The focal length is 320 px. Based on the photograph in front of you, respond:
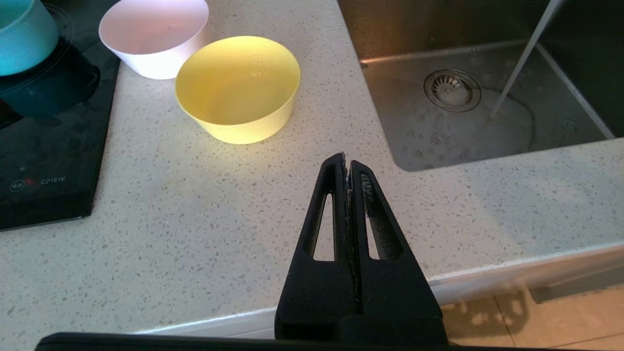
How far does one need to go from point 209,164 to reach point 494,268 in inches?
10.60

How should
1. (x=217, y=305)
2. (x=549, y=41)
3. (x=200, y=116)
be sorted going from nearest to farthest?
(x=217, y=305) < (x=200, y=116) < (x=549, y=41)

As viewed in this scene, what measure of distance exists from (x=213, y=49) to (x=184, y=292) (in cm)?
23.9

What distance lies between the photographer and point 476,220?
27.5 centimetres

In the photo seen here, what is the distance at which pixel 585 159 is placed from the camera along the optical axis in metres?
0.308

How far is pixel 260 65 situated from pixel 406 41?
0.467 m

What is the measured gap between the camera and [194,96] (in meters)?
0.320

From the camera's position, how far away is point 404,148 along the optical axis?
23.54 inches

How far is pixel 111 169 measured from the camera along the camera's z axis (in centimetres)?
31.1

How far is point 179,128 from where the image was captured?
13.16 inches

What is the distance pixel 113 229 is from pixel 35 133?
0.155 metres

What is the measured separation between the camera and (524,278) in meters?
0.309

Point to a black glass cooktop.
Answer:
(44,161)

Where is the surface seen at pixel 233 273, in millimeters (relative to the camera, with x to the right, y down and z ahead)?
(-65, 77, 257)

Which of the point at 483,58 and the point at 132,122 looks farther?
the point at 483,58

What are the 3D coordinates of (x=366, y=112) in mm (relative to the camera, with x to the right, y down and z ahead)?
(56, -70, 345)

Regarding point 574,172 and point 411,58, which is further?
point 411,58

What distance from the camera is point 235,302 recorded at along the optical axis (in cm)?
24.7
